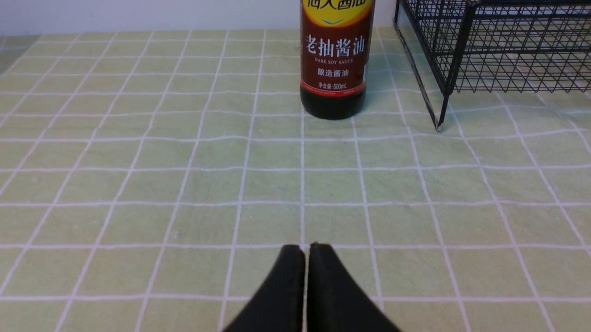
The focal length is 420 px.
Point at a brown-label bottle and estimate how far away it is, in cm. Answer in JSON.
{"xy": [337, 20], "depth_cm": 33.3}
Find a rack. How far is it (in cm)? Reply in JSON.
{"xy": [503, 45], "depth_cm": 50.0}
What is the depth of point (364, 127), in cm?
39.4
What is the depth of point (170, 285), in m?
0.27
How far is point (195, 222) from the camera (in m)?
0.31
